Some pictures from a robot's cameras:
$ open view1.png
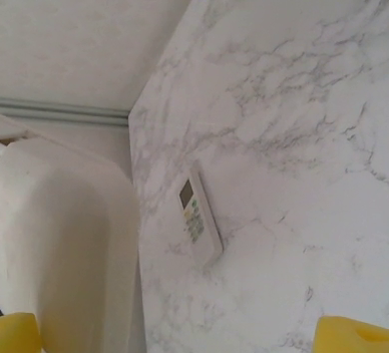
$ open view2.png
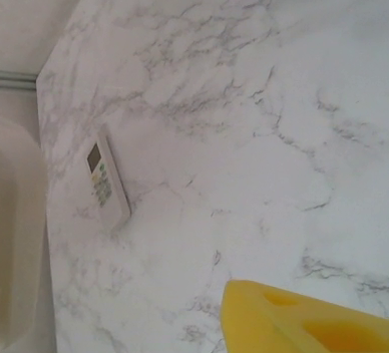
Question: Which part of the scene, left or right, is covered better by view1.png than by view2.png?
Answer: left

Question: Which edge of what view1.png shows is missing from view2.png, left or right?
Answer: left

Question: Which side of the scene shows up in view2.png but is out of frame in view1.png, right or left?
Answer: right

